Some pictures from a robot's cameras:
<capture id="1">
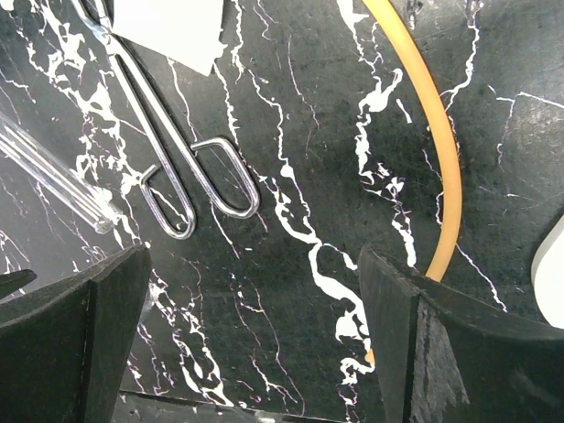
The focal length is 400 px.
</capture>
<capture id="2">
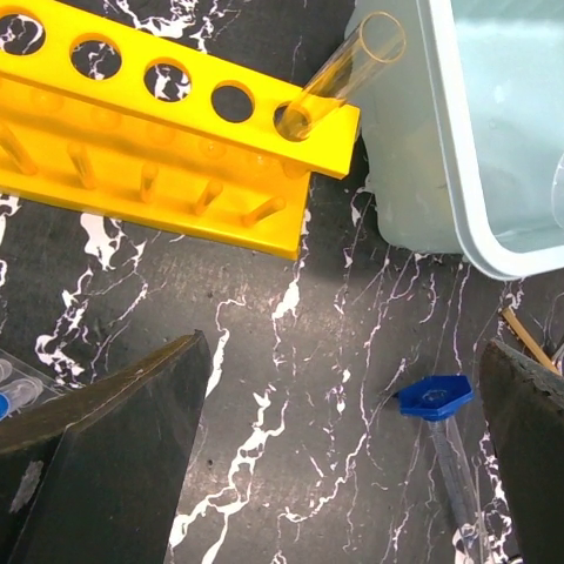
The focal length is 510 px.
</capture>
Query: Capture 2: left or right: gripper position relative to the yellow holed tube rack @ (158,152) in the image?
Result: right
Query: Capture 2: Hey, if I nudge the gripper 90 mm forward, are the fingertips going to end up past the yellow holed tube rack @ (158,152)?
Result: Nope.
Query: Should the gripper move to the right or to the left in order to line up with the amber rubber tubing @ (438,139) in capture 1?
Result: right
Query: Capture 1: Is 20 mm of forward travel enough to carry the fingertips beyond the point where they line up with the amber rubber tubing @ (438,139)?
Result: Nope.
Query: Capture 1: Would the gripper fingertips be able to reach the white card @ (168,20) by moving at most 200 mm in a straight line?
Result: Yep.
